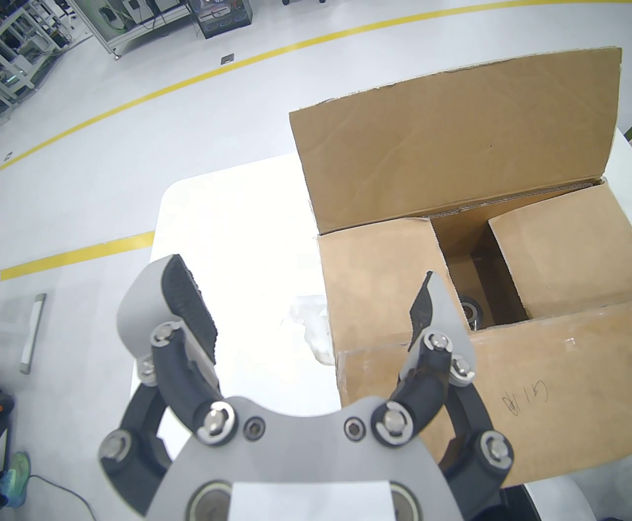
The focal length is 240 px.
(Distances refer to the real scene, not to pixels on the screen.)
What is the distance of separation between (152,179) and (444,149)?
1811 millimetres

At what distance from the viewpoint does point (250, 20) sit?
1.959m

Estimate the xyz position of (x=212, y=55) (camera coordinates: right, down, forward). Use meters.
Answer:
(-0.829, -1.790, 1.925)

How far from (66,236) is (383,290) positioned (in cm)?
217.1

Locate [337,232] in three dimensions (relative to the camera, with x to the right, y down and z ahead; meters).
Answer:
(0.032, -0.033, 0.259)

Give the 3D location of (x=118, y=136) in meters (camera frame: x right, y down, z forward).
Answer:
(-1.528, -1.017, 1.803)

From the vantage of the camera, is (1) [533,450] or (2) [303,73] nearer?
(1) [533,450]

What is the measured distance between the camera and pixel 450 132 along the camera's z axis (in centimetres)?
20.3

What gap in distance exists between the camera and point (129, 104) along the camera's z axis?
6.374ft

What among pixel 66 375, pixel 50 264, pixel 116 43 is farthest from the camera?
pixel 116 43

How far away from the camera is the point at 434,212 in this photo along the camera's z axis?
245 millimetres

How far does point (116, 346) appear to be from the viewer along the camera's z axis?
114.6 centimetres

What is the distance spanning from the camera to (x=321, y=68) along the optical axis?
1565 millimetres

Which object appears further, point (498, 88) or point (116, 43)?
point (116, 43)

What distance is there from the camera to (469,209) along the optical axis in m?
0.239

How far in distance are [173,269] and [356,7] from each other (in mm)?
2677

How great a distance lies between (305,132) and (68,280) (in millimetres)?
1894

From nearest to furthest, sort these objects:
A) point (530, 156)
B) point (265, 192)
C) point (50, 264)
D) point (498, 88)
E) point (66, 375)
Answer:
point (498, 88) → point (530, 156) → point (265, 192) → point (66, 375) → point (50, 264)

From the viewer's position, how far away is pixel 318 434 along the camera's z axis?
0.184ft

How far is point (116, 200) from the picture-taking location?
5.039ft

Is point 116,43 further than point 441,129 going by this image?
Yes

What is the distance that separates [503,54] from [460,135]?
1.930 m

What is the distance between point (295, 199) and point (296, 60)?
69.85 inches
